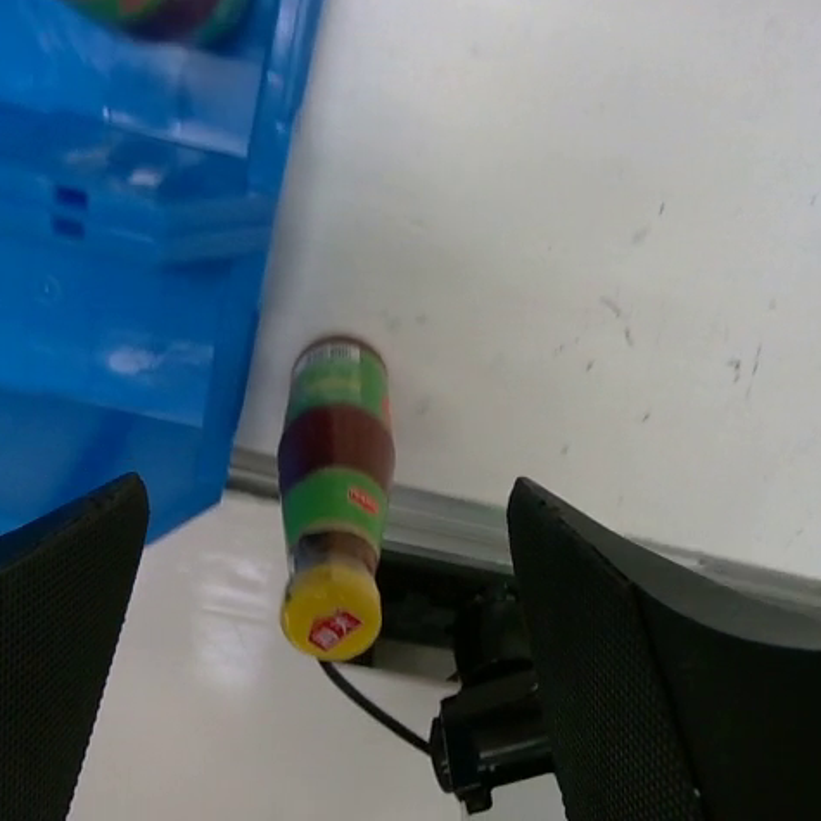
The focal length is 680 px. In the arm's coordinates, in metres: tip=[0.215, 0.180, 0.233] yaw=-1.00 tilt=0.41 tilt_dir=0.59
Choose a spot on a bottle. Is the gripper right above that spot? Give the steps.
Bottle: at (337, 453)
Where the gripper would land: (348, 246)
Gap right in the picture ≈ -0.002 m
Gap up in the picture ≈ -0.056 m
Picture right, in the arm's axes = (cos(yaw), sin(yaw)) = (cos(-1.00), sin(-1.00)) = (0.540, -0.841)
Picture up, in the arm's axes = (-sin(yaw), cos(yaw)) = (0.841, 0.540)
Move = gap right · picture right + gap up · picture up = -0.002 · (0.540, -0.841) + (-0.056) · (0.841, 0.540) = (-0.048, -0.029) m
New position = tip + move = (0.215, 0.180) + (-0.048, -0.029) = (0.167, 0.151) m
Length of the move = √((-0.048)² + (-0.029)²) = 0.056 m
Lined up (within 0.02 m)? 0.056 ≥ 0.02, so no
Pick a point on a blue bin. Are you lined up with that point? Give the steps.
Blue bin: at (40, 190)
Where the gripper would land: (348, 246)
Gap right in the picture ≈ -0.103 m
Gap up in the picture ≈ 0.046 m
Picture right, in the arm's axes = (cos(yaw), sin(yaw)) = (cos(-1.00), sin(-1.00)) = (0.540, -0.841)
Picture up, in the arm's axes = (-sin(yaw), cos(yaw)) = (0.841, 0.540)
Move = gap right · picture right + gap up · picture up = -0.103 · (0.540, -0.841) + 0.046 · (0.841, 0.540) = (-0.017, 0.111) m
New position = tip + move = (0.215, 0.180) + (-0.017, 0.111) = (0.198, 0.291) m
Length of the move = √((-0.017)² + 0.111²) = 0.112 m
Lined up (within 0.02 m)? 0.112 ≥ 0.02, so no
